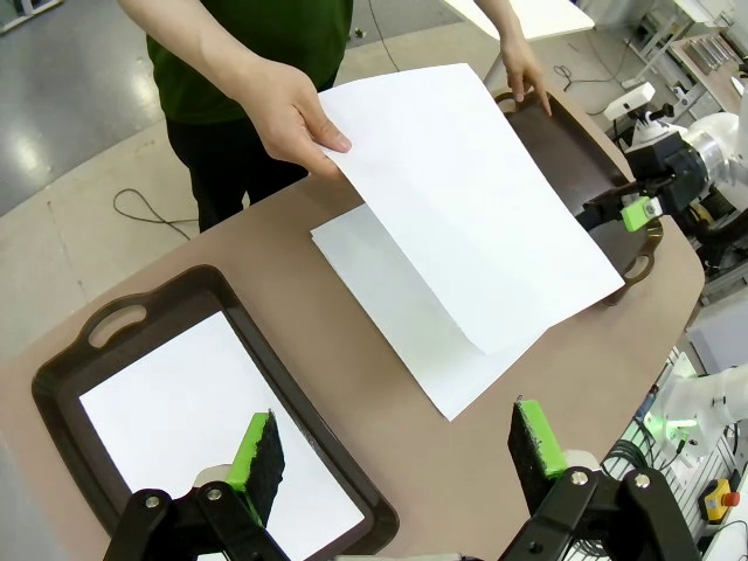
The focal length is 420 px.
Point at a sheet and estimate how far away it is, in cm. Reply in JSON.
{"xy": [445, 362], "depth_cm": 53.0}
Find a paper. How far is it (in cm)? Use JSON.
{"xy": [170, 417], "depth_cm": 42.7}
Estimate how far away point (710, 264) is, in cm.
193.0
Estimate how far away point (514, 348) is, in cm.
56.0
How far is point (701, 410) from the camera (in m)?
0.644
